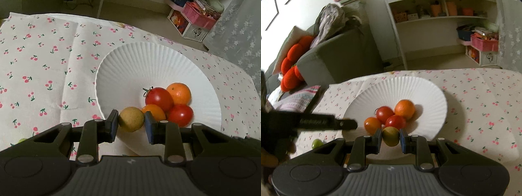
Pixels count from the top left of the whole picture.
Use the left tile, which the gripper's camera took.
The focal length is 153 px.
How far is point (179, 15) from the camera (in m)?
1.188
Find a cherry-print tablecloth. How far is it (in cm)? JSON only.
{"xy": [33, 72], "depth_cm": 20.9}
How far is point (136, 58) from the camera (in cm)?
25.6
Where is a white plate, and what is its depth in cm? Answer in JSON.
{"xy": [128, 61], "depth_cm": 24.4}
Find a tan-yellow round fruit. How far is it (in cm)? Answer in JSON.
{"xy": [131, 119], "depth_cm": 13.8}
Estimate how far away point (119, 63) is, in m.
0.233
